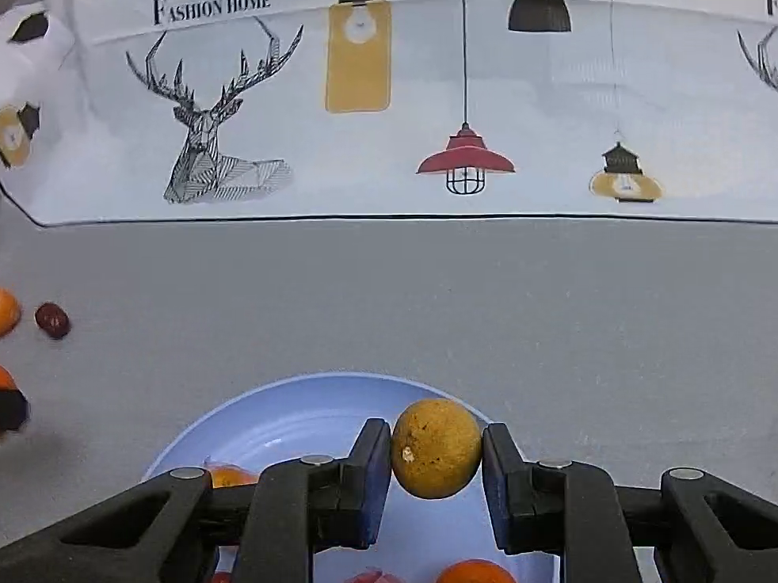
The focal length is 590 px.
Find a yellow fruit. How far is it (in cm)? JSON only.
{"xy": [436, 443], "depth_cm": 13.6}
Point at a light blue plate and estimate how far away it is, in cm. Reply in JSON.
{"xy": [304, 415], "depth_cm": 30.7}
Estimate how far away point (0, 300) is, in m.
0.362
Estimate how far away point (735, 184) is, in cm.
48.5
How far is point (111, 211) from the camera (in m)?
0.493
